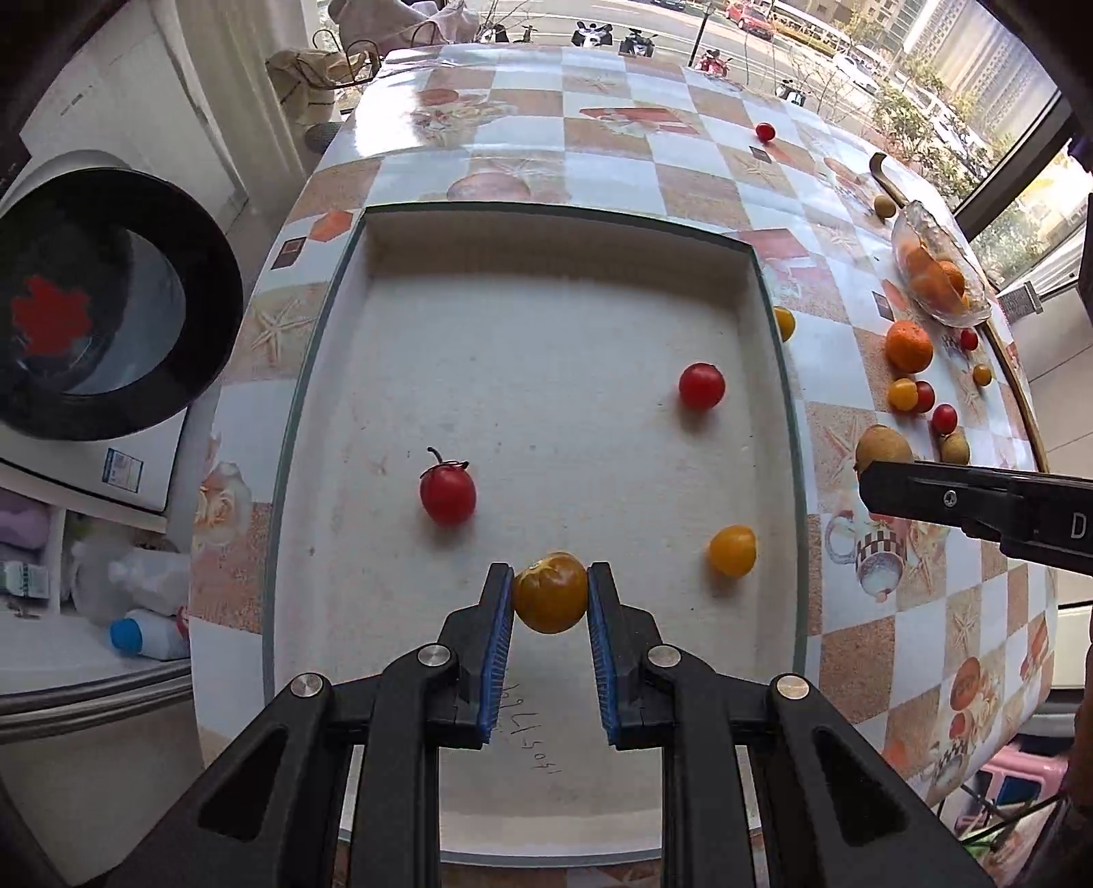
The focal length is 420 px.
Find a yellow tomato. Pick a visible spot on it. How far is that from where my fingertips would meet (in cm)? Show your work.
Where the fingertips would meet: at (549, 576), depth ≈ 13.1 cm
Yellow tomato: at (552, 590), depth ≈ 11.1 cm
Ahead = object depth - fingertip depth = 11.1 - 13.1 = -2.0 cm
Right of the fingertips ≈ 0.1 cm
Down from the fingertips ≈ -0.1 cm
Distance = √(ahead² + right² + down²) = √((-2.0)² + 0.1² + (-0.1)²) = 2.0 cm
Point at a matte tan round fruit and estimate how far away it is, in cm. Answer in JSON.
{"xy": [882, 442], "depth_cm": 12.2}
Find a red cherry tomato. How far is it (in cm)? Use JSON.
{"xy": [700, 383], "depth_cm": 17.6}
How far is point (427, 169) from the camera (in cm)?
22.7
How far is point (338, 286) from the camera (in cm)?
16.3
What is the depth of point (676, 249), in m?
0.196
